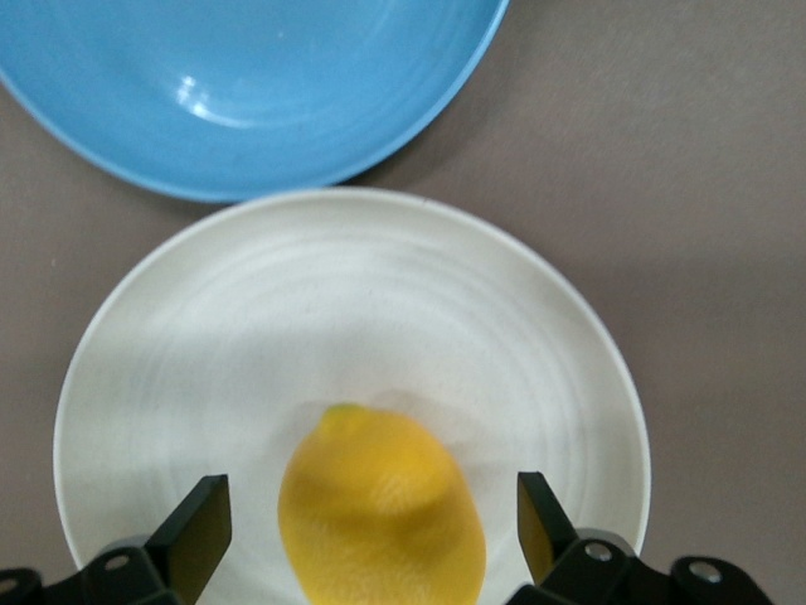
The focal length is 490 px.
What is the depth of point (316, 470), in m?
0.161
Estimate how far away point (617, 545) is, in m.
0.105
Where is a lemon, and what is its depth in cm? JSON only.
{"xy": [379, 506], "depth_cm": 15.1}
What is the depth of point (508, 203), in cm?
19.3
